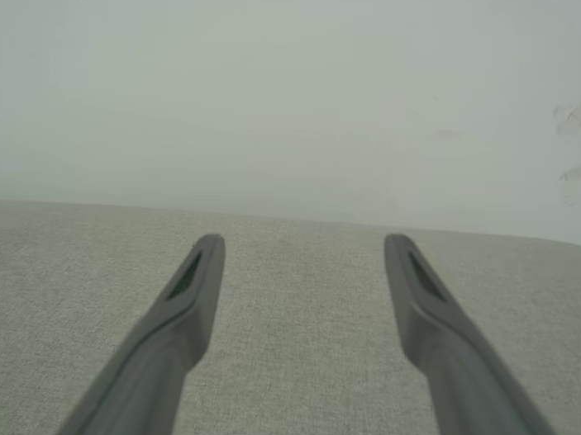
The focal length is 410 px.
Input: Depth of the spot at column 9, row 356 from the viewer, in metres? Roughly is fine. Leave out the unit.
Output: 0.29
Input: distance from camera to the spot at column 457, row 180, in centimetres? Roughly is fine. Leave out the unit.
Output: 65
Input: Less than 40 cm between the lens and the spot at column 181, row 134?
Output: No.
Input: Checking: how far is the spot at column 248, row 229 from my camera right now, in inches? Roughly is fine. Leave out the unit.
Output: 19
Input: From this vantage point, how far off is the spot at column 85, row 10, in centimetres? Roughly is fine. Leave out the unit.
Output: 60
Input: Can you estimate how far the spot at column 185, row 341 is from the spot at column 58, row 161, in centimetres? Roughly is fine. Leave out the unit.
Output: 76
